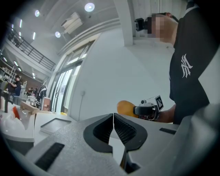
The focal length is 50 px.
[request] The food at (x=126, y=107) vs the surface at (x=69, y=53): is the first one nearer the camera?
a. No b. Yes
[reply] b
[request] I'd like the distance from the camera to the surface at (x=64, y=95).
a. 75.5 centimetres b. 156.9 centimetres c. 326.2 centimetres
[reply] b
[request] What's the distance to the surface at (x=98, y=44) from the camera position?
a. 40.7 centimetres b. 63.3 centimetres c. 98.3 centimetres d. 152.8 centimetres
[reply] d
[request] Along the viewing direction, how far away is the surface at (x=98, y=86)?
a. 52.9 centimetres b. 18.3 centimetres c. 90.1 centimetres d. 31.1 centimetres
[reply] c
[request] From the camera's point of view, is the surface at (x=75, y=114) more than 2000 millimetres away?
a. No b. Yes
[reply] a
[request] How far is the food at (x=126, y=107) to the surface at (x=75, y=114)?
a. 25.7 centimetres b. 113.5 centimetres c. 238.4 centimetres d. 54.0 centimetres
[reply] b
